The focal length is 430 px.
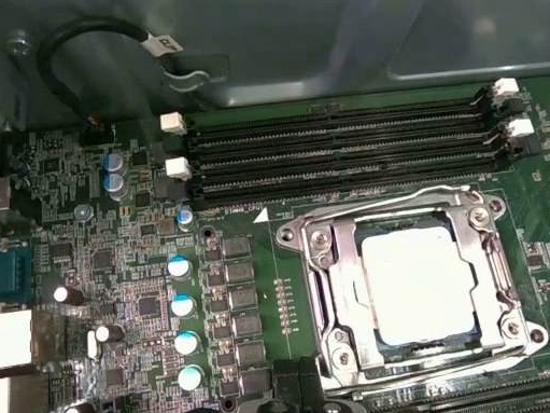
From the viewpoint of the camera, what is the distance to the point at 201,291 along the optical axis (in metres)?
0.169

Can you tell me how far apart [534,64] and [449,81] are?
43mm

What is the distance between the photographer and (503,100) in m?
0.191

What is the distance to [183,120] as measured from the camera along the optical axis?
17.3 centimetres

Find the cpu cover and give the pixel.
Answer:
(415, 205)

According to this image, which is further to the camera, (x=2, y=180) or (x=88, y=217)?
(x=88, y=217)

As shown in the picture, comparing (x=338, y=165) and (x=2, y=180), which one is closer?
(x=2, y=180)

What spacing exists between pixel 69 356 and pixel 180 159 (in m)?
0.085

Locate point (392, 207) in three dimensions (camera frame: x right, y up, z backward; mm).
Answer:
(50, 0, -184)

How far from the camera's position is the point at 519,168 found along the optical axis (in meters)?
0.197

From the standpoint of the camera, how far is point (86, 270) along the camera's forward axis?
168mm

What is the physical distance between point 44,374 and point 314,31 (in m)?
0.161

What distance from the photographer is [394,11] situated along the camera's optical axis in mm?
156

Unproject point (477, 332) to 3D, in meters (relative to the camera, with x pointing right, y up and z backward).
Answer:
(0.079, -0.049, -0.167)

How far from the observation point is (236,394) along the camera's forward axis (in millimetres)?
158

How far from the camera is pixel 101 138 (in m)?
0.185

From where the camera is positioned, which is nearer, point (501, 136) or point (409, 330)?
point (409, 330)

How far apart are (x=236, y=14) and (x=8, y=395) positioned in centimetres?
14.3
